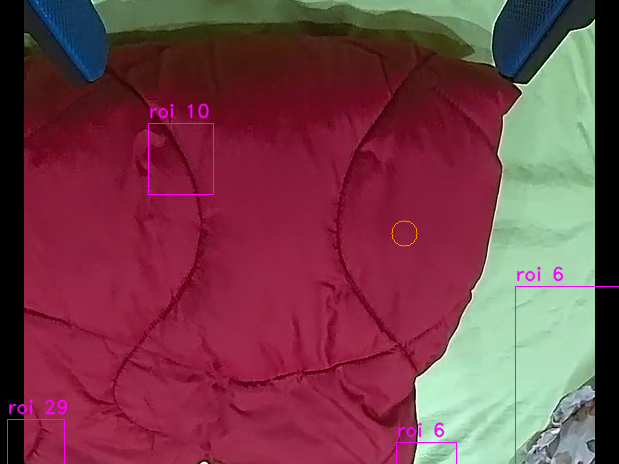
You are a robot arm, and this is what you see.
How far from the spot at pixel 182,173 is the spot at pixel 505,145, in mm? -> 213 mm
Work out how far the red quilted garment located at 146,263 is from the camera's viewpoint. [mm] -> 205 mm
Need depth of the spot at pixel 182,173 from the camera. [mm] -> 191 mm
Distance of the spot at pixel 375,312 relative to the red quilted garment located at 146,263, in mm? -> 115 mm
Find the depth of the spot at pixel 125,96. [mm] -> 183 mm
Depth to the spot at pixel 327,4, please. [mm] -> 226 mm
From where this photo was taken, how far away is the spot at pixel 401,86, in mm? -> 203 mm
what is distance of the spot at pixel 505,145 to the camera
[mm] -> 294 mm
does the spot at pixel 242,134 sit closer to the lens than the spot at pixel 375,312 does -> Yes
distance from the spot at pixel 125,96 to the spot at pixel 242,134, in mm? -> 53 mm
